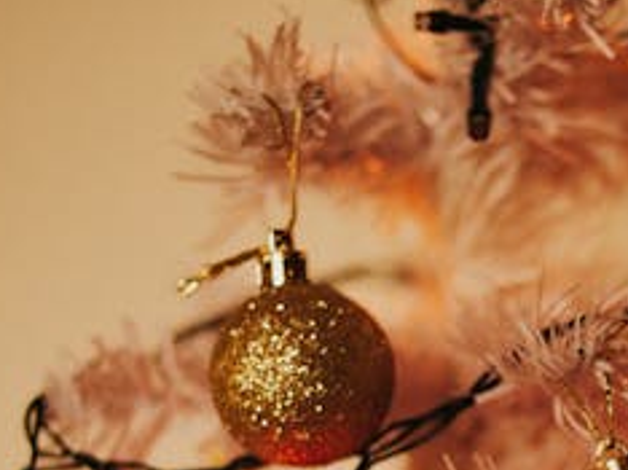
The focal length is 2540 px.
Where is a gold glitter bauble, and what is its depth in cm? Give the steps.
Location: (301, 374)
Edges: (242, 307), (363, 444)
Span in the image = sqrt((363 - 242)^2 + (444 - 307)^2) = 183 px
Real span: about 4.0 cm
Depth = focal length * real span / span in the image = 2540 * 4.0 / 183 = 55.5 cm
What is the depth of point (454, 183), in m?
0.608
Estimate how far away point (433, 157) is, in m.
0.609
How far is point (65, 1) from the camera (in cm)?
74.6
